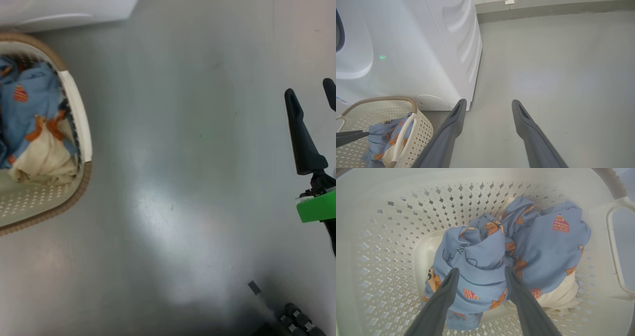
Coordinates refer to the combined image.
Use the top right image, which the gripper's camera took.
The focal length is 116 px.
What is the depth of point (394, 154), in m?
0.225
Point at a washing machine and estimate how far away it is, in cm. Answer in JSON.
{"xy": [417, 58], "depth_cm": 22.5}
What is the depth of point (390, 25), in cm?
17.7
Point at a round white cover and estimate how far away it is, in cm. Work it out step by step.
Position in the image: (432, 102)
Endpoints: (416, 97), (448, 108)
Size in pixels = sqrt((448 - 416)^2 + (108 - 97)^2) = 34 px
True size: about 10.4 cm
Distance from the camera = focal length * true size / size in pixels = 116 * 10.4 / 34 = 35.5 cm
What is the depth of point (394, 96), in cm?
35.8
